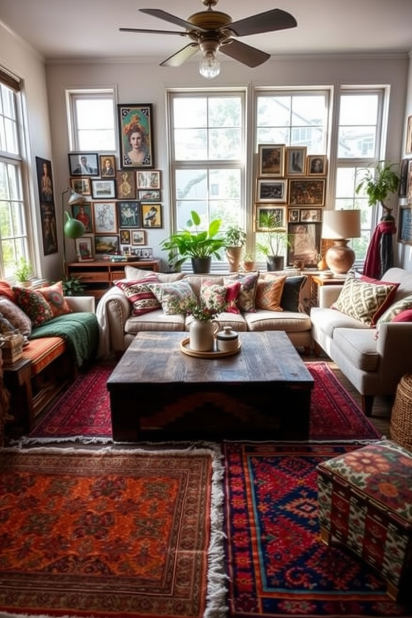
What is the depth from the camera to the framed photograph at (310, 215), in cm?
501.6
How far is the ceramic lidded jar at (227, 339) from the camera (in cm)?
289.3
